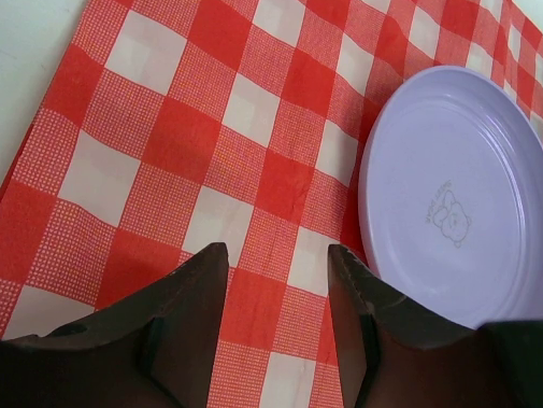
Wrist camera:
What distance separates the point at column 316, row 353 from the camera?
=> 216 mm.
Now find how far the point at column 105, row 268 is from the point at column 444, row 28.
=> 293 mm.
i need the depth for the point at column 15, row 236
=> 147 mm.
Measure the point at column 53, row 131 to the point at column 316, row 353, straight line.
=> 158 mm.
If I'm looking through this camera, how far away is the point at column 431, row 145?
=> 283 mm.
